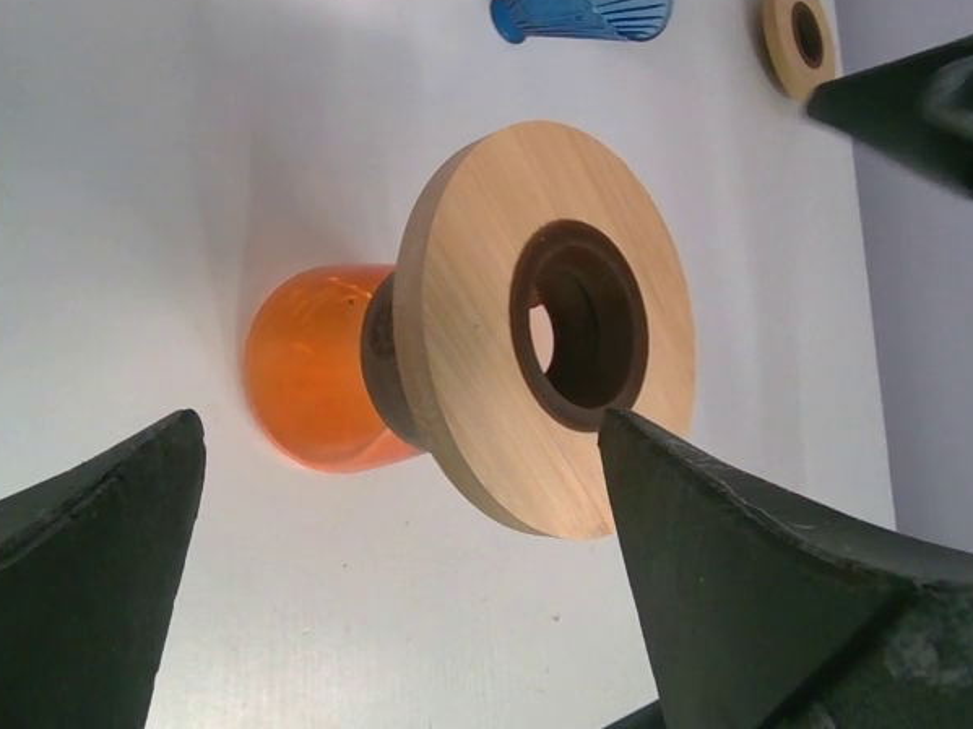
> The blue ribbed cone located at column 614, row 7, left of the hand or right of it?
right
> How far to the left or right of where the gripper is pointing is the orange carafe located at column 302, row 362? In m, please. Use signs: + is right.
-0.039
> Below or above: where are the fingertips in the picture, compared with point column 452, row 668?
above
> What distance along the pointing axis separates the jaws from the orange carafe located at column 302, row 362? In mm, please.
84
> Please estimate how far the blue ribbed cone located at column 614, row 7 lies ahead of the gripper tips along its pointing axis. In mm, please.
300
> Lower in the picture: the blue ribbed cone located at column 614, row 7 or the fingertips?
the fingertips
